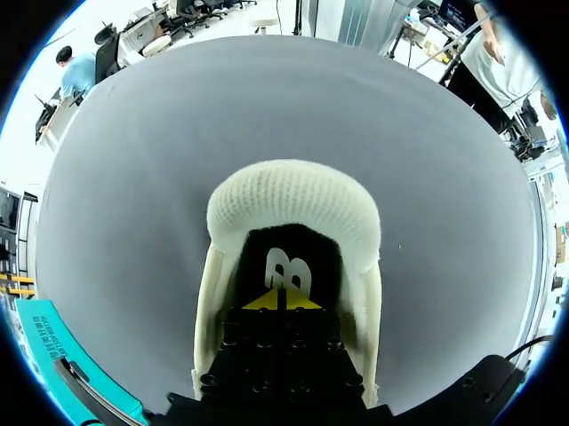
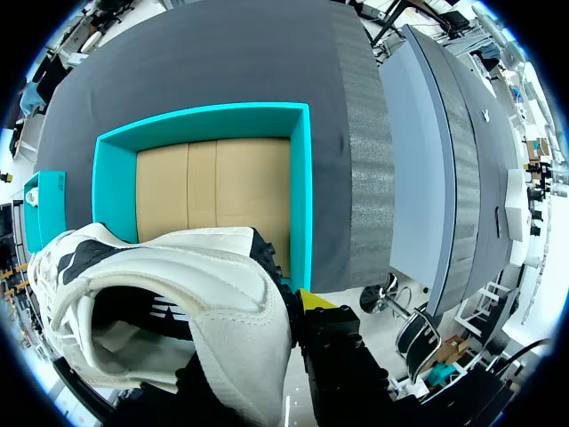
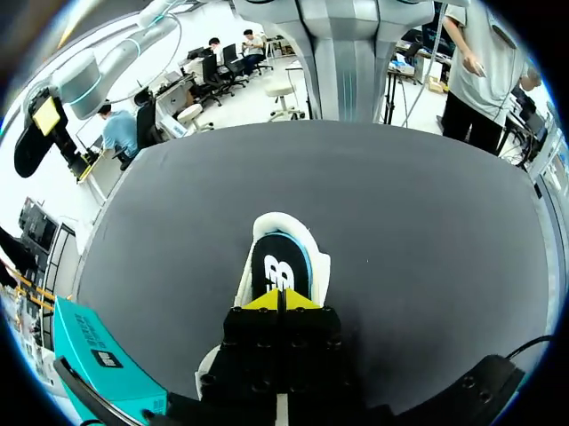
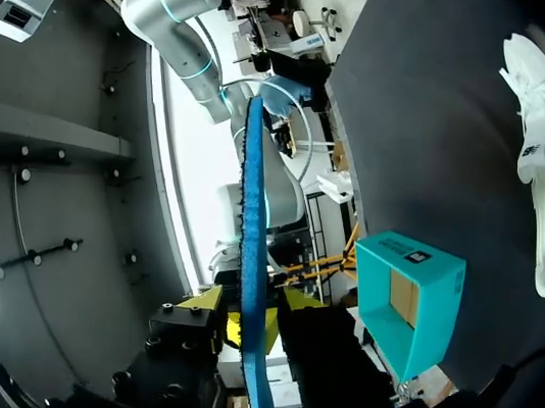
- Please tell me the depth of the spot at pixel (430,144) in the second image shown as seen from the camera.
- 19.4 inches
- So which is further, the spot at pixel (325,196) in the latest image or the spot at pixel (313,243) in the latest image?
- The spot at pixel (325,196) in the latest image
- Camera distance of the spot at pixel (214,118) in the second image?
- 9.3 inches
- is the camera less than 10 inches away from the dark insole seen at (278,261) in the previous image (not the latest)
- Yep
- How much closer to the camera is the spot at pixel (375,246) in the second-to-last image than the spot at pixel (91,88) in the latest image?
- 67.3 inches
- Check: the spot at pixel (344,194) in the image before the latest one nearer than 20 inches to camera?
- Yep
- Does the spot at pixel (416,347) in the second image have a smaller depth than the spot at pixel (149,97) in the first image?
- Nope
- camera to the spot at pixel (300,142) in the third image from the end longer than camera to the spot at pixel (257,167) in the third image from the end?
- Nope
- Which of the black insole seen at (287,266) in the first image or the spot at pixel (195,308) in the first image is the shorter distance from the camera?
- The black insole seen at (287,266) in the first image
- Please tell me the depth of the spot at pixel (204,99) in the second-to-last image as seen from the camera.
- 108.5 inches
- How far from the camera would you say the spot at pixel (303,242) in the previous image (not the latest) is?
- 6.2 inches
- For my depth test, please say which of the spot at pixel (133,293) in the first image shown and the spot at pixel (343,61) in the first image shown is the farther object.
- The spot at pixel (343,61) in the first image shown
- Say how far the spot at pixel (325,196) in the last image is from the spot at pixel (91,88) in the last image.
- 154.7 inches
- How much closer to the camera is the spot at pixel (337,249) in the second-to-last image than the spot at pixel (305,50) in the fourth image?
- 82.1 inches
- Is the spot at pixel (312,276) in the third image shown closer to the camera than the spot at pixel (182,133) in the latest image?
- Yep
